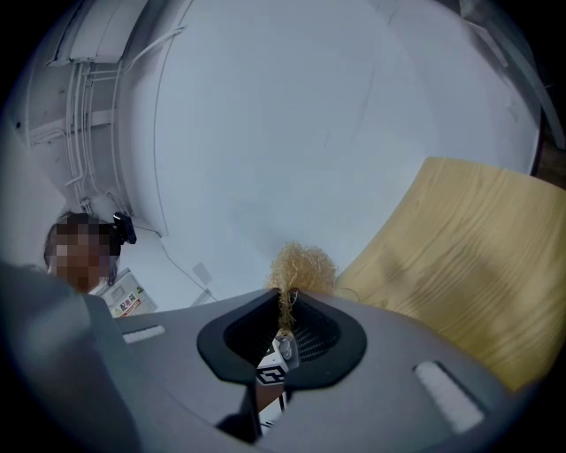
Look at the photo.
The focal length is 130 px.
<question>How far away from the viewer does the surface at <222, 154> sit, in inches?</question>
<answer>roughly 19.5 inches</answer>
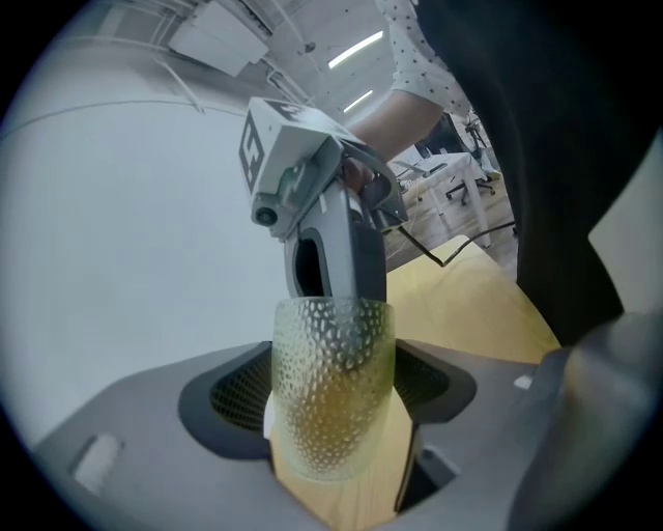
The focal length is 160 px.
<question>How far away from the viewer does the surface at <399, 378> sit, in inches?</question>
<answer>roughly 2.8 inches</answer>
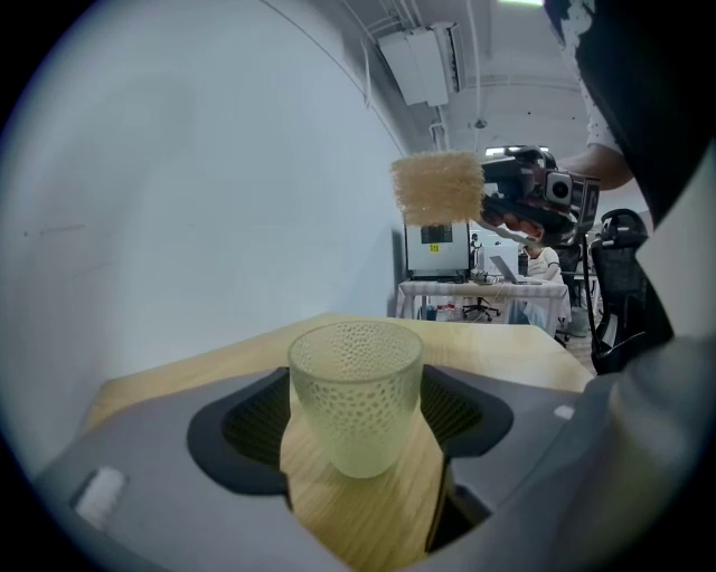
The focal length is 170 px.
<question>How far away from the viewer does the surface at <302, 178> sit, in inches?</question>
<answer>roughly 18.2 inches</answer>
